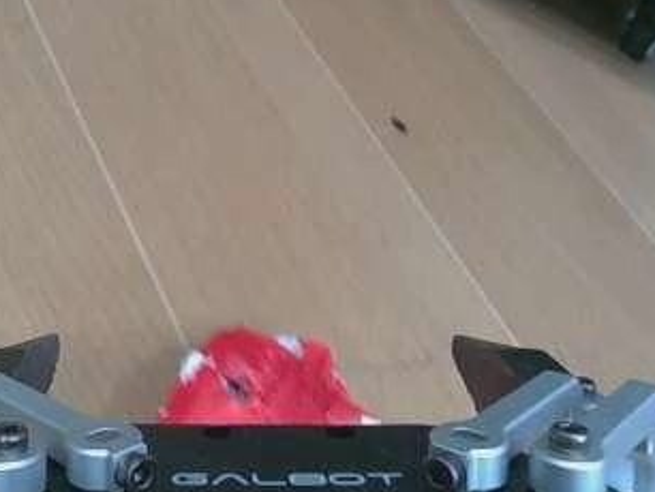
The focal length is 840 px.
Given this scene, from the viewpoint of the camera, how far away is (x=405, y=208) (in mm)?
376

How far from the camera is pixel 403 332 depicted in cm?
33.0

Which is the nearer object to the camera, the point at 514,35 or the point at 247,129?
the point at 247,129

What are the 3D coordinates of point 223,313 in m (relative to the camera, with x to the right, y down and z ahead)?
(-0.037, 0.023, 0.293)

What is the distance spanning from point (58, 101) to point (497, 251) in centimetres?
20.3

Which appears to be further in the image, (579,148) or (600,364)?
(579,148)

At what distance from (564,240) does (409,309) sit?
0.118 metres

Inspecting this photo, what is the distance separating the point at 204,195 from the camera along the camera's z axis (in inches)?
12.67

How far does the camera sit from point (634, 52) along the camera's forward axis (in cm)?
59.0

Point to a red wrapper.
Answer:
(262, 383)

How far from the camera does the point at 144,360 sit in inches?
10.48

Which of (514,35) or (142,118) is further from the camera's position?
(514,35)

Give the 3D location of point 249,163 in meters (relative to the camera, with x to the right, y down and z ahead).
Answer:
(-0.033, -0.034, 0.344)

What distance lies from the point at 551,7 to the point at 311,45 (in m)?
0.240

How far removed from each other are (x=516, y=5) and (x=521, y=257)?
0.238 metres

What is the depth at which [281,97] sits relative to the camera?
38.3cm

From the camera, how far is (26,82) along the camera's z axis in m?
0.311

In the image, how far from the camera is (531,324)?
0.370 m
